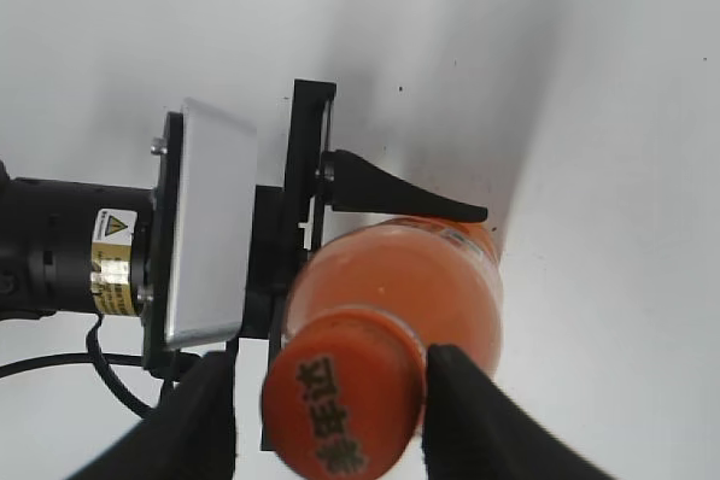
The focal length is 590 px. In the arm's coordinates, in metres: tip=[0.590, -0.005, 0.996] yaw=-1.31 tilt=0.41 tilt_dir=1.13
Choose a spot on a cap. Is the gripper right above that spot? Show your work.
Cap: pixel (340, 410)
Spot straight below the gripper: (331, 393)
Error right in the picture ≈ 0.007 m
Error up in the picture ≈ 0.003 m
Picture right, in the arm's axes = (cos(yaw), sin(yaw)) = (cos(-1.31), sin(-1.31)) = (0.258, -0.966)
Picture up, in the arm's axes = (-sin(yaw), cos(yaw)) = (0.966, 0.258)
Move = error right * picture right + error up * picture up = 0.007 * (0.258, -0.966) + 0.003 * (0.966, 0.258) = (0.005, -0.006) m
Goal = tip + move = (0.590, -0.005) + (0.005, -0.006) = (0.595, -0.011) m
Length of the move = sqrt(0.005^2 + (-0.006)^2) = 0.008 m
Lined up (within 0.02 m)? 0.008 < 0.02, so yes
